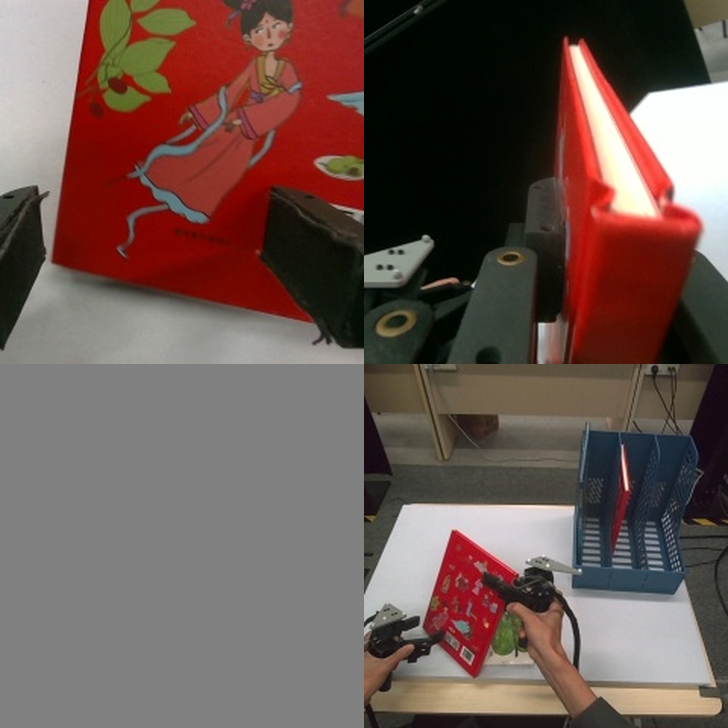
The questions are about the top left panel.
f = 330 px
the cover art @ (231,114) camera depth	107 millimetres.
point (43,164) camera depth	145 millimetres.
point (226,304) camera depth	123 millimetres.
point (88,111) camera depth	91 millimetres.
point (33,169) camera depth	143 millimetres.
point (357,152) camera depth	100 millimetres.
